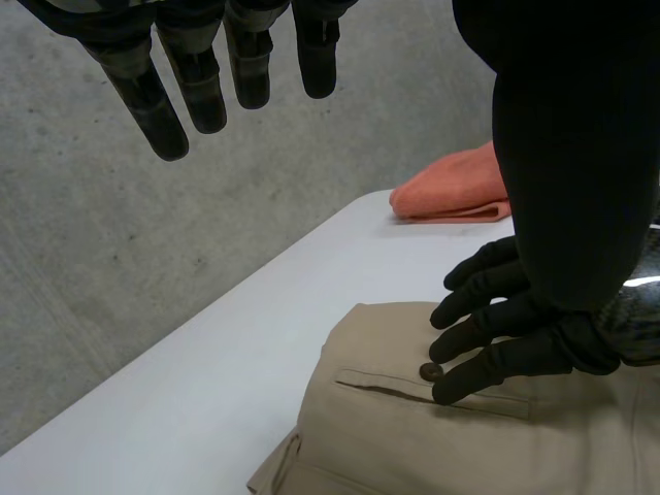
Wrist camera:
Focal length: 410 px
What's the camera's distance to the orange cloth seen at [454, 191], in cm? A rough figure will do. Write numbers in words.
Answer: fifty-eight centimetres
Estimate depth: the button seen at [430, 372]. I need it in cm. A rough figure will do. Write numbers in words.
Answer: twenty-six centimetres
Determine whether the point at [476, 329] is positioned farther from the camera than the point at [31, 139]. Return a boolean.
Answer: false
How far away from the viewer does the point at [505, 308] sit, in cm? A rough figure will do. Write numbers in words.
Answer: twenty-two centimetres
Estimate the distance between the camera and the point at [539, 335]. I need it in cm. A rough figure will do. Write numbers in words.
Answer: nineteen centimetres
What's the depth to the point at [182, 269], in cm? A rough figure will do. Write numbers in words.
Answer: sixty-nine centimetres
